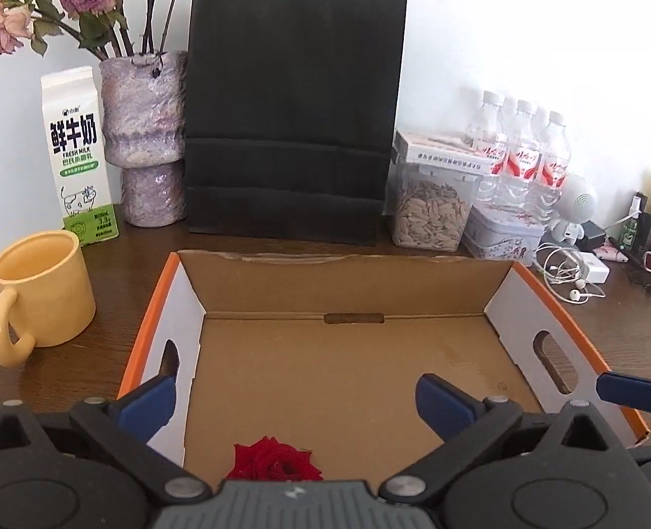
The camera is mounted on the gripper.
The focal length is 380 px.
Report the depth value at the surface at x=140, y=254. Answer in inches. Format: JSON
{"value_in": 16.6}
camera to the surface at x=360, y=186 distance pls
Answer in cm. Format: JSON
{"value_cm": 45.8}
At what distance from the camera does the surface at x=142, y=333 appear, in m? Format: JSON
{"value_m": 0.209}
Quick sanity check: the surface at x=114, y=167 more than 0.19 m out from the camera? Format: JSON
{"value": true}
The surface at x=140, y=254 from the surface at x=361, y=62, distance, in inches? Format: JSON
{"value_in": 13.6}
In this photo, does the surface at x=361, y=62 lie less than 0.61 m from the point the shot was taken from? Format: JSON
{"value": true}
